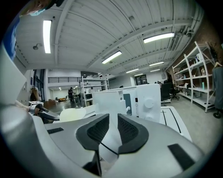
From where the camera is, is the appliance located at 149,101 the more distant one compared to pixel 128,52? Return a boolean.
False
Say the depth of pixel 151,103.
0.5 feet
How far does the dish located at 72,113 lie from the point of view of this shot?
0.5 feet
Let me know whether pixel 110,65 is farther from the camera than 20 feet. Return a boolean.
False
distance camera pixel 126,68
14.9 feet
